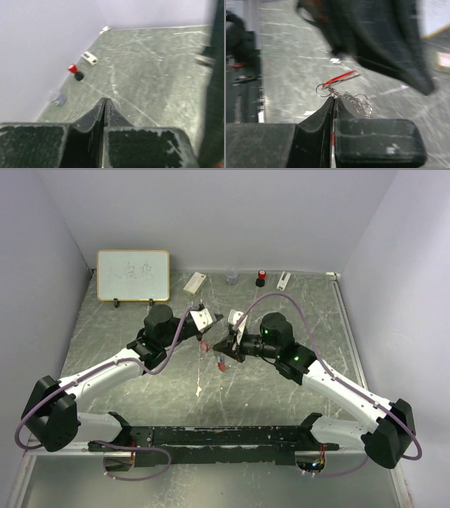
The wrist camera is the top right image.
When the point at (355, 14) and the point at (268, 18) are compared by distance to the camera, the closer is the point at (355, 14).
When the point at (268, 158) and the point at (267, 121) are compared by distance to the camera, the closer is the point at (268, 158).
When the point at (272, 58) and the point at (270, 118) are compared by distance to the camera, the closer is the point at (270, 118).
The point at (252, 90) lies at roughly 15.7 inches from the camera.
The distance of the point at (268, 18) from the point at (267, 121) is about 15.6 inches.
